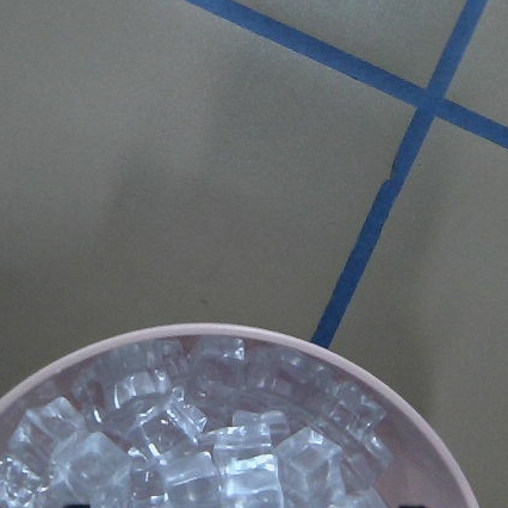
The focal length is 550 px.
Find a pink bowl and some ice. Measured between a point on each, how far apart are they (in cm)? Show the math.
Pink bowl: at (425, 477), depth ≈ 20.8 cm
Ice: at (308, 457), depth ≈ 21.5 cm
Difference across the image ≈ 4.3 cm
Depth difference = 21.5 - 20.8 = 0.7 cm
Total distance = √(difference across the image² + depth difference²) = √(4.3² + 0.7²) = 4.4 cm
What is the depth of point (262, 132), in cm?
27.8
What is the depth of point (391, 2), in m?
0.279
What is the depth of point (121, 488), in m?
0.225
